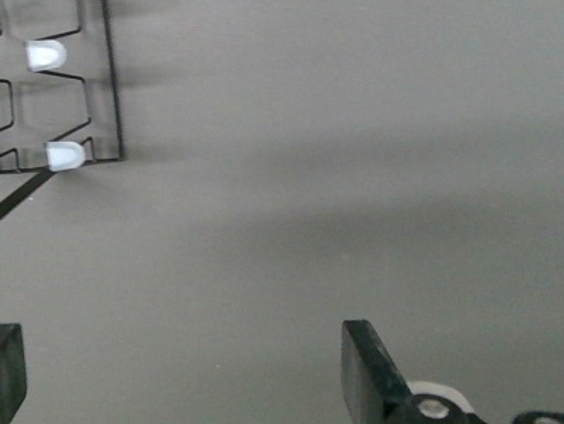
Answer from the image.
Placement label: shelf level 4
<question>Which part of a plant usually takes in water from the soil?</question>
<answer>The roots usually take in water from the soil.</answer>
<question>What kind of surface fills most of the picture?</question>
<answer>A plain, smooth grey surface</answer>
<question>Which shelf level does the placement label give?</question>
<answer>The label gives shelf level 4.</answer>
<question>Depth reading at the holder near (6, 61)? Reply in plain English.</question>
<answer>The camera sees the holder near (6, 61) at a depth of 0.53 metres.</answer>
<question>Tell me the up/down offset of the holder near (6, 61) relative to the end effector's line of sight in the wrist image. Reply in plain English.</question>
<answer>On the wrist cam picture, the holder near (6, 61) is away from where the fingers aim, vertically, by 0.12 metres up.</answer>
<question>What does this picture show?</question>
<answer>A mostly bare grey surface is seen with part of a black wire rack with white tips at the top left and dark gripper fingers along the bottom edge.</answer>
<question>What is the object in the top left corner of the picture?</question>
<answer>A black wire rack</answer>
